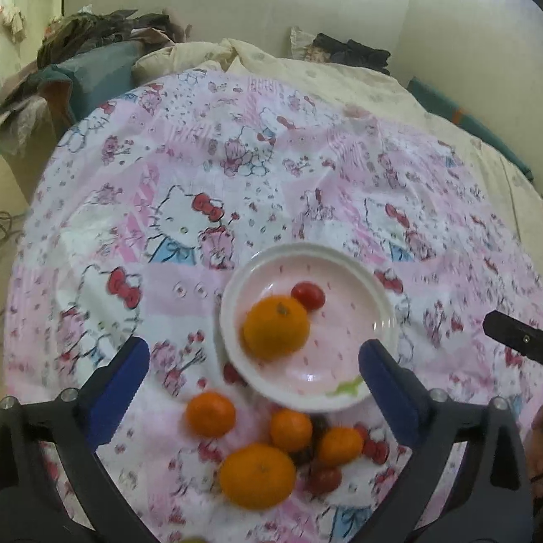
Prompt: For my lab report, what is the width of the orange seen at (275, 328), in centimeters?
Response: 6.4 cm

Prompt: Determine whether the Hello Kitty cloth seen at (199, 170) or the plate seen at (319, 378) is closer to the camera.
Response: The plate

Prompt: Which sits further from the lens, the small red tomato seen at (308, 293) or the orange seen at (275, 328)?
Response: The small red tomato

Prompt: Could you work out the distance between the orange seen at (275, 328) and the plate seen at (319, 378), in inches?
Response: 3.1 in

